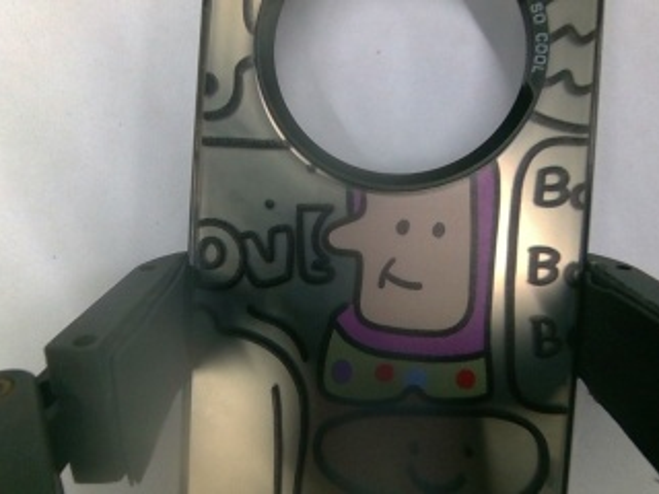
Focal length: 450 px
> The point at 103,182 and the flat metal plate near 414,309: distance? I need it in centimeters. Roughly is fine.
7
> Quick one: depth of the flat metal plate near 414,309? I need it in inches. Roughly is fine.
3
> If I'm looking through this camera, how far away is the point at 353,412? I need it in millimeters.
80
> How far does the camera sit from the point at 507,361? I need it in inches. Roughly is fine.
3
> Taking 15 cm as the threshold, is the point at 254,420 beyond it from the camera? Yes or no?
No
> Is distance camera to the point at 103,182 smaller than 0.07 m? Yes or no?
No
